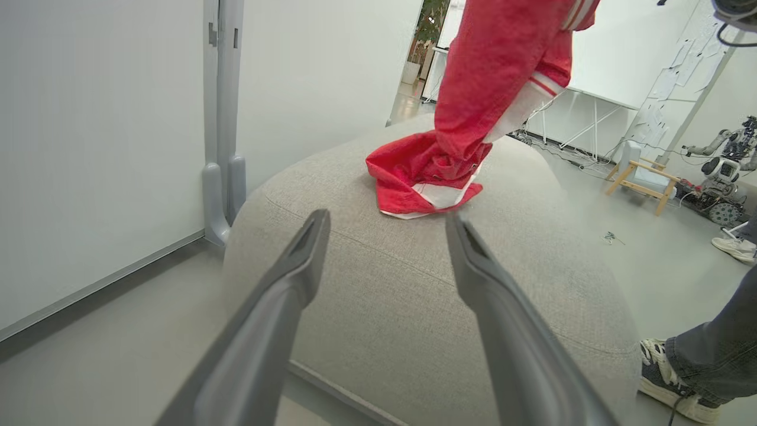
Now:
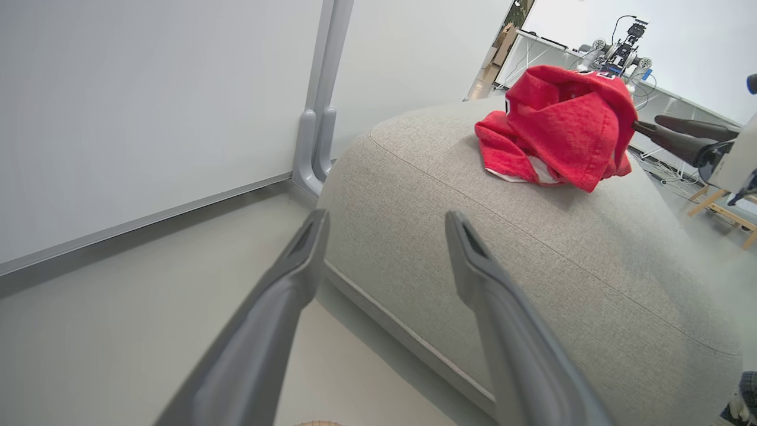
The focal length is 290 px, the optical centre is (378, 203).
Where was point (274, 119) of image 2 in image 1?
[171, 180]
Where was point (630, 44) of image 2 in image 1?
hidden
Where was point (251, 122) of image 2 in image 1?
[142, 189]
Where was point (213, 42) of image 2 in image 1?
[74, 117]
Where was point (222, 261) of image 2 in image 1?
[131, 347]
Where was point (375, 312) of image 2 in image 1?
[303, 372]
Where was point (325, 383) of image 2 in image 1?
out of view
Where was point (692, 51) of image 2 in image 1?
[583, 49]
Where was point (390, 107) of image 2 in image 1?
[309, 143]
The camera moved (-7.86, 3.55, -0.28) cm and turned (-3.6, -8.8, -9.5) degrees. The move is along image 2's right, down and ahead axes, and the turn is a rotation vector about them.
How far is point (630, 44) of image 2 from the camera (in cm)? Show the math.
In image 1: hidden, so can't triangulate
Estimated depth ≈ 189.4 cm
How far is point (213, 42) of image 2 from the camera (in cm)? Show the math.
In image 1: (74, 117)
Lens distortion: too large to triangulate
Estimated depth ≈ 40.9 cm
